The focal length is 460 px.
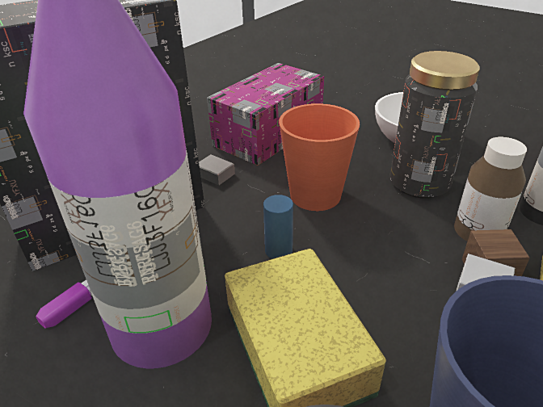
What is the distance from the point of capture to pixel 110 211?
24.2 centimetres

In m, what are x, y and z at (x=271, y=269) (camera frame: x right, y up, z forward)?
(0.000, -0.049, 0.346)

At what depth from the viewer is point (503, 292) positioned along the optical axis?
239 millimetres

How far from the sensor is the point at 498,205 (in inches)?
15.36

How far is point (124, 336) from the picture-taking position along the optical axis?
0.310m

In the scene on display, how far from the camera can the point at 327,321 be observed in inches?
12.07

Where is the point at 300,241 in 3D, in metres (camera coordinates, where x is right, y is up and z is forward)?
(0.027, -0.035, 0.429)

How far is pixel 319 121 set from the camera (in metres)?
0.468

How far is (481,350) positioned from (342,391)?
85 mm

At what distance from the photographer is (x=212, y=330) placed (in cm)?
35.3

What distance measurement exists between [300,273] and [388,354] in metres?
0.085

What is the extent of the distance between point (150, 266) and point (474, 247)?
261mm

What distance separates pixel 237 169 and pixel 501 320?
1.106 ft

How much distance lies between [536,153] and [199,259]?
0.442 meters

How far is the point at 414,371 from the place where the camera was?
322 millimetres

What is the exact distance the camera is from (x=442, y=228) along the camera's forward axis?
1.441 ft

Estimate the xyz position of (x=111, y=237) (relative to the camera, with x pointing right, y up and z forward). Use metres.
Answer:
(-0.086, -0.018, 0.253)

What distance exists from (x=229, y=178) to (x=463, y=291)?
0.324m
